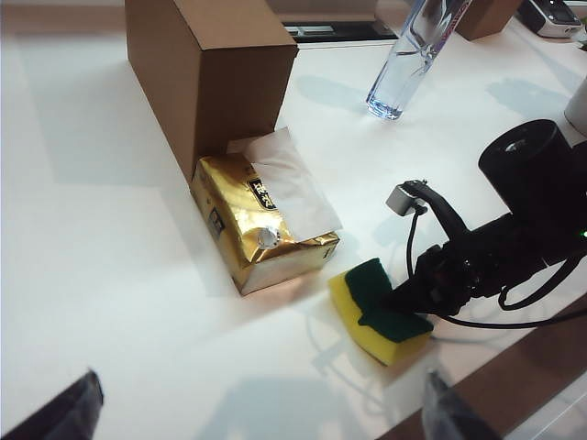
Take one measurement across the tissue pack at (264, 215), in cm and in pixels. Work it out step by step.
Real size ≈ 13.9 cm
Edges: (235, 154), (294, 276)
Apparent size = √((294 − 235)² + (276 − 154)²) = 136 px
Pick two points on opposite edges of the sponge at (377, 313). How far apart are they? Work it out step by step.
Real size ≈ 9.9 cm
Edges: (344, 272), (410, 353)
Apparent size = √((410 − 344)² + (353 − 272)²) = 104 px
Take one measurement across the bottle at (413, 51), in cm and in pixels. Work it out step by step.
Real size ≈ 5.6 cm
Edges: (397, 41), (431, 62)
Apparent size = √((431 − 397)² + (62 − 41)²) = 40 px
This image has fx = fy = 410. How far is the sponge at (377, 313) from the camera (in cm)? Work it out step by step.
Distance from the camera = focal length × real size ÷ apparent size = 410 × 9.9 ÷ 104 = 39.0 cm
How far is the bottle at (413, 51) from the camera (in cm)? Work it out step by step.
Distance from the camera = focal length × real size ÷ apparent size = 410 × 5.6 ÷ 40 = 57.4 cm
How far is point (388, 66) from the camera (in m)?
0.613
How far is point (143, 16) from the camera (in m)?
0.445
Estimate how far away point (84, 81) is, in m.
0.514
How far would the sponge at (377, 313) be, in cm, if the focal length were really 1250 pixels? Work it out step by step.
Distance from the camera = focal length × real size ÷ apparent size = 1250 × 9.9 ÷ 104 = 119.0 cm
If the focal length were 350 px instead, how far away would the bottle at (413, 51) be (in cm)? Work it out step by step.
Distance from the camera = focal length × real size ÷ apparent size = 350 × 5.6 ÷ 40 = 49.0 cm
